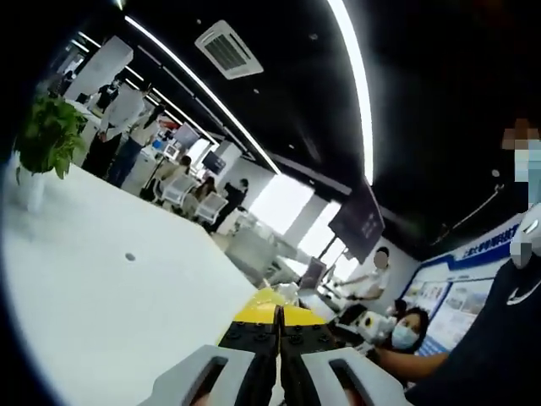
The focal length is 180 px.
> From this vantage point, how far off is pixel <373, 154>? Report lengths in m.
2.0m
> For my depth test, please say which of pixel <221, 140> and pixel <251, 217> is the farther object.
Pixel <221, 140>
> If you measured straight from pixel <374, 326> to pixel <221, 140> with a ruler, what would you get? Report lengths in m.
7.1m
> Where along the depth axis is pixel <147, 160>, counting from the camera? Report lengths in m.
2.2m
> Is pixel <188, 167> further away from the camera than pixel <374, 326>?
Yes
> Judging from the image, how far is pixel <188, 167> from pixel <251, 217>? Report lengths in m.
2.5m
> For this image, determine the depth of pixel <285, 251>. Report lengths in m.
4.2m
